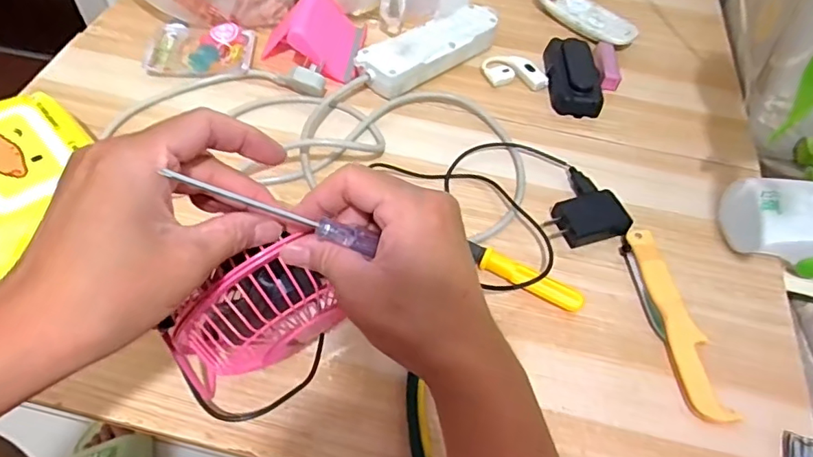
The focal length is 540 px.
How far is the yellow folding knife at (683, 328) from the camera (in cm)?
40.3
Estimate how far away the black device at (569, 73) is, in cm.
56.7
